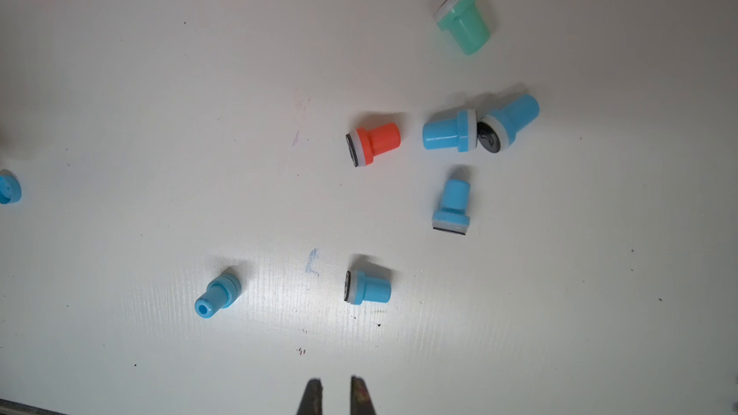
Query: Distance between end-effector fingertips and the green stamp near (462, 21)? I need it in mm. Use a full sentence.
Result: The gap between the jaw tips and the green stamp near (462, 21) is about 213 millimetres.
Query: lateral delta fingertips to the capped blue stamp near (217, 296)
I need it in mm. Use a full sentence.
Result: To be in line with the capped blue stamp near (217, 296), the fingertips should slide 102 millimetres to the left.
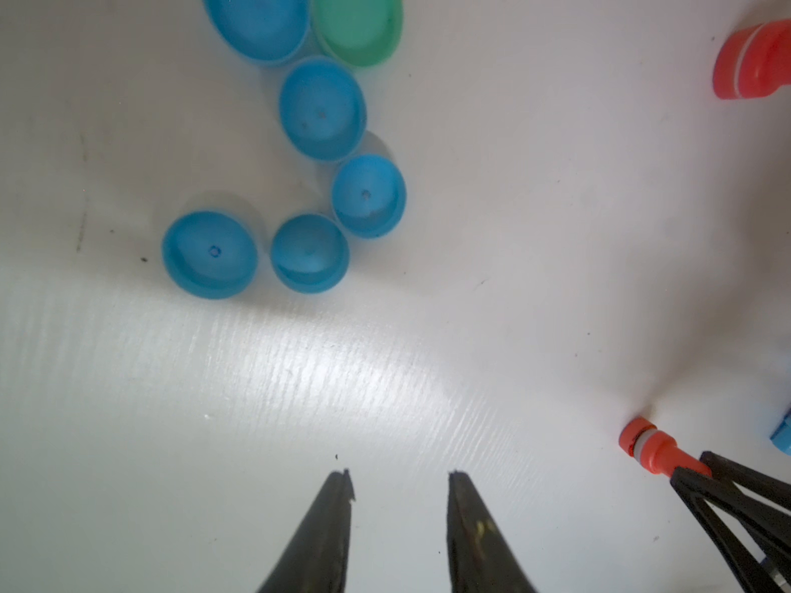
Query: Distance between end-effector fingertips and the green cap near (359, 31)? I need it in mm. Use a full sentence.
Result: The gap between the jaw tips and the green cap near (359, 31) is about 125 millimetres.
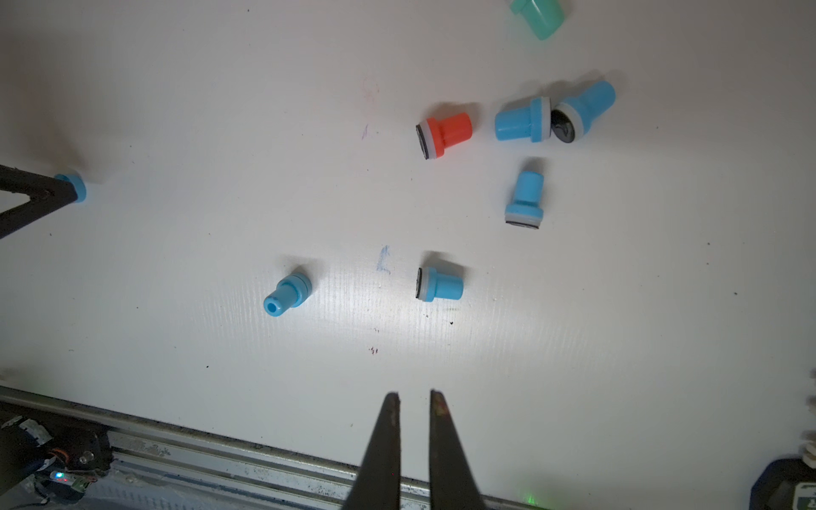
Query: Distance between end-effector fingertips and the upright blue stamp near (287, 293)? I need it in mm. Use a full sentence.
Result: The gap between the jaw tips and the upright blue stamp near (287, 293) is about 179 millimetres.
